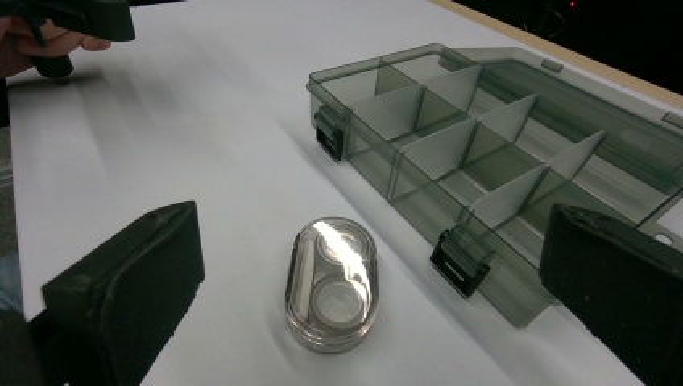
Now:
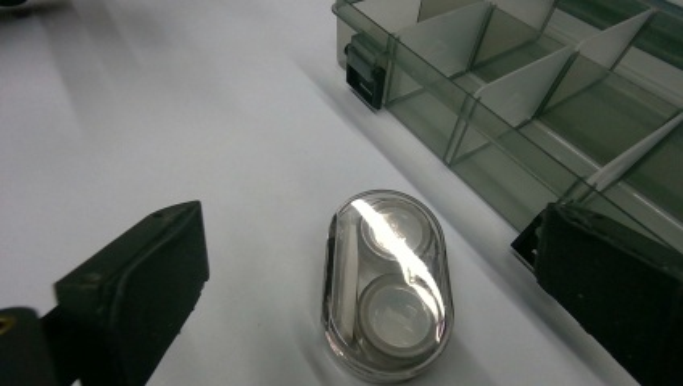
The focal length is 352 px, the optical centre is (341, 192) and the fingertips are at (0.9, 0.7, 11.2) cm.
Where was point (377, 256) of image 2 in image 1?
[327, 262]
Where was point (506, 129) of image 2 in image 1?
[424, 176]
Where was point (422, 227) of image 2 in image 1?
[362, 242]
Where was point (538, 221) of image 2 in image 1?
[442, 238]
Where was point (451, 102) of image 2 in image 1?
[387, 156]
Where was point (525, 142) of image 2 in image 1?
[435, 186]
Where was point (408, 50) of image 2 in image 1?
[358, 119]
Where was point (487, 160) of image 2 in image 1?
[418, 200]
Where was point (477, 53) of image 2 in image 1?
[417, 120]
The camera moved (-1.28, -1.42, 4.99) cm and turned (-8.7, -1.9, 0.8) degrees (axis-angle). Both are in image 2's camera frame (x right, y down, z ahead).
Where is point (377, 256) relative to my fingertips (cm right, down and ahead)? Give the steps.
In image 1: (327, 262)
Lens distortion: small
Without the rotation = (327, 262) rotated by (8.7, 1.9, -0.8) degrees = (339, 208)
Disparity in y = 208 − 256 = -48 px
Pixels from centre = 208 − 192 = 16 px
Depth = (focal length × move down − pixels from centre × move ahead) ÷ disparity = (352 × (-1.42) − 16 × 4.99) ÷ (-48) = (-499.84 − 79.84) ÷ (-48) = -579.68 ÷ (-48) = 12.1 cm
Right of the camera = (x − centre x) × depth ÷ focal length = (377 − 341) × 12.1 ÷ 352 = 1.2 cm
Down from the camera = (y − centre y) × depth ÷ focal length = (256 − 192) × 12.1 ÷ 352 = 2.2 cm
Offset = (right, down, depth) − fingertips = (1.2, 2.2, 12.1) − (0.9, 0.7, 11.2) = (0.3, 1.5, 0.9) cm
If I closed now, would that point be between the fingertips? maybe
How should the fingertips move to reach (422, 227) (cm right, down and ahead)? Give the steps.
In image 1: (362, 242)
Lens distortion: small
Without the rotation = (362, 242) rotated by (8.7, 1.9, -0.8) degrees = (374, 188)
Disparity in x = 374 − 422 = -48 px
Pixels from centre = 374 − 341 = 33 px
Depth = (focal length × move right − pixels from centre × move ahead) ÷ disparity = (352 × (-1.28) − 33 × 4.99) ÷ (-48) = (-450.56 − 164.67) ÷ (-48) = -615.23 ÷ (-48) = 12.8 cm
Right of the camera = (x − centre x) × depth ÷ focal length = (422 − 341) × 12.8 ÷ 352 = 2.9 cm
Down from the camera = (y − centre y) × depth ÷ focal length = (227 − 192) × 12.8 ÷ 352 = 1.3 cm
Offset = (right, down, depth) − fingertips = (2.9, 1.3, 12.8) − (0.9, 0.7, 11.2) = (2.0, 0.6, 1.6) cm
If I closed now, would that point be between the fingertips? maybe
